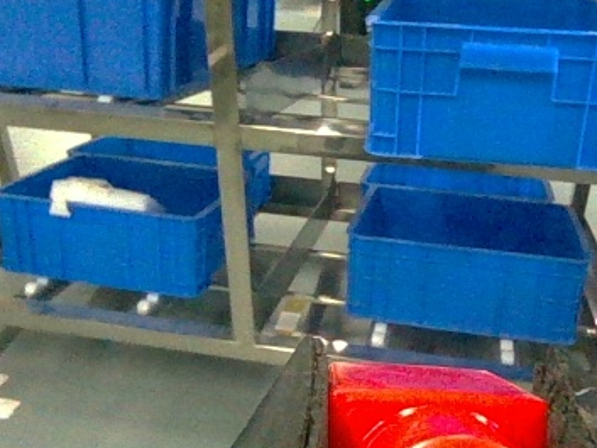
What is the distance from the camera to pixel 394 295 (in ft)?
3.984

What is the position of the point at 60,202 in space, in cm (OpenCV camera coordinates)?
(-43.9, -4.1, 130.3)

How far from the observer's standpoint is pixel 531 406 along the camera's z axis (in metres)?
0.084

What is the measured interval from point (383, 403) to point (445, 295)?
3.729 ft

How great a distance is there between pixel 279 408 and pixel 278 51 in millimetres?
1634

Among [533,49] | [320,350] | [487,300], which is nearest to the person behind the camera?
[320,350]

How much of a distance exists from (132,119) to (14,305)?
514 millimetres

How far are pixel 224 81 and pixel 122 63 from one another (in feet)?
0.654

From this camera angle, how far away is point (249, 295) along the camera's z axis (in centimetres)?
113.8

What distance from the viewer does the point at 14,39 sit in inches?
42.54

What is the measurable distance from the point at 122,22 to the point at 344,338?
71.4cm

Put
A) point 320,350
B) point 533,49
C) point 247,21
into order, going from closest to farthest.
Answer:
point 320,350 < point 533,49 < point 247,21

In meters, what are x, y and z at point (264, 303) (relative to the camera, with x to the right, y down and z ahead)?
(-0.067, 0.162, 1.396)

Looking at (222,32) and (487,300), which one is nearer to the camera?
(222,32)

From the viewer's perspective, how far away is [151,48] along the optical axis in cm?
103.1

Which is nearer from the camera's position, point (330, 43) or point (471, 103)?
point (471, 103)

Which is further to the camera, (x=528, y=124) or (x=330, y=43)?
(x=330, y=43)

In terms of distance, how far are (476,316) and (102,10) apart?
789mm

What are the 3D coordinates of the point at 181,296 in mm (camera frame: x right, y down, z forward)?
(-219, 139, 1316)

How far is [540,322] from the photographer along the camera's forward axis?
45.84 inches

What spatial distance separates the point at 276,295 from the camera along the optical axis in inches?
56.16

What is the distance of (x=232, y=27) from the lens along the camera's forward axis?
909 mm

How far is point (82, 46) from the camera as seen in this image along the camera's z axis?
1056mm
